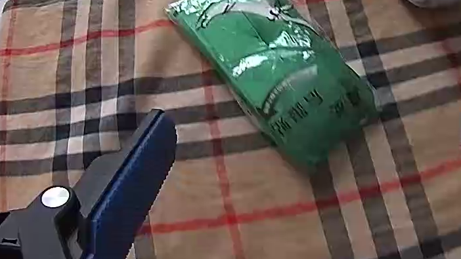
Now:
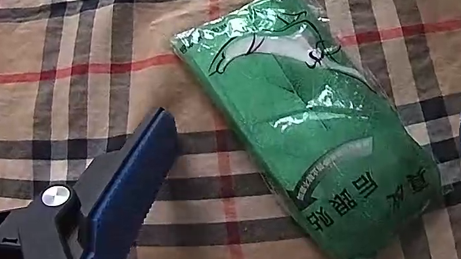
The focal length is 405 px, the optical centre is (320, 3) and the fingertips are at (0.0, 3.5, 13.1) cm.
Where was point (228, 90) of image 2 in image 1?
[210, 39]
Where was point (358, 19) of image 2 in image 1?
out of view
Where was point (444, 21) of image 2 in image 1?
out of view
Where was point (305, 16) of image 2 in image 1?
out of view
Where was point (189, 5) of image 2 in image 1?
out of view
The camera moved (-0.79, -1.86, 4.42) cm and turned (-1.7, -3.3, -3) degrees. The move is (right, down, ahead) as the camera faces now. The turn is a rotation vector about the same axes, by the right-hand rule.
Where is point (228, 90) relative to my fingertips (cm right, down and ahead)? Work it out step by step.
In image 1: (210, 39)
Lens distortion: small
Corrected for the turn = (210, 39) rotated by (1.7, 3.3, 3) degrees = (233, 21)
Parallax in y = 21 - 90 = -69 px
Pixels from centre = 21 - 3 = 18 px
Depth = (focal length * move down - pixels from centre * move ahead) / parallax = (405 * (-1.86) - 18 * 4.42) / (-69) = (-753.3 - 79.56) / (-69) = -832.86 / (-69) = 12.1 cm
Right of the camera = (x - centre x) * depth / focal length = (228 - 320) * 12.1 / 405 = -2.7 cm
Down from the camera = (y - centre y) * depth / focal length = (90 - 3) * 12.1 / 405 = 2.6 cm
From the fingertips = (right, down, depth) - fingertips = (-2.7, 2.6, 12.1) - (0.0, 3.5, 13.1) = (-2.7, -0.9, -1.0) cm
Between the fingers? maybe
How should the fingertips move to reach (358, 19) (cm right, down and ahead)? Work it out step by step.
In image 1: out of view, so can't triangulate
Depth ≈ 14.1 cm
Right of the camera = (x - centre x) * depth / focal length = (358 - 320) * 14.1 / 405 = 1.3 cm
Down from the camera = (y - centre y) * depth / focal length = (19 - 3) * 14.1 / 405 = 0.6 cm
From the fingertips = (right, down, depth) - fingertips = (1.3, 0.6, 14.1) - (0.0, 3.5, 13.1) = (1.3, -2.9, 1.0) cm
Between the fingers? no
